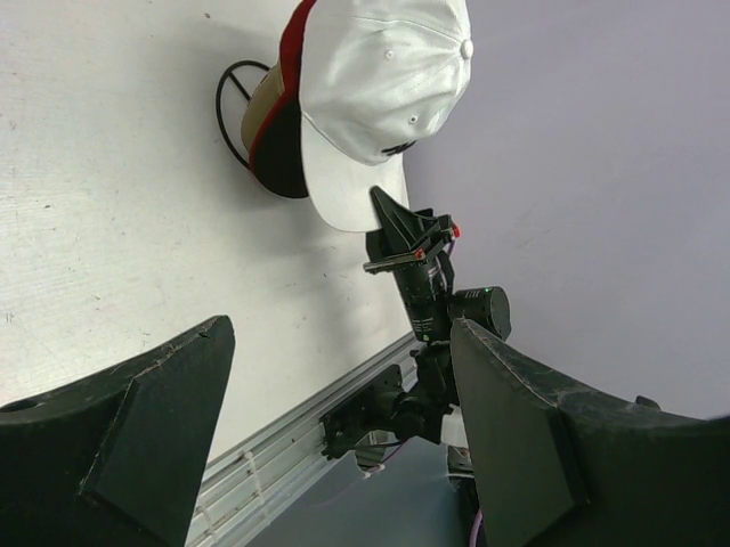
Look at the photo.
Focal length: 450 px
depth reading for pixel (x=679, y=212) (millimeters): 651
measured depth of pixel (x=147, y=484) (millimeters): 91
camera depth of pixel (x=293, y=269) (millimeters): 591
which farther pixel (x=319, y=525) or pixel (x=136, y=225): pixel (x=319, y=525)
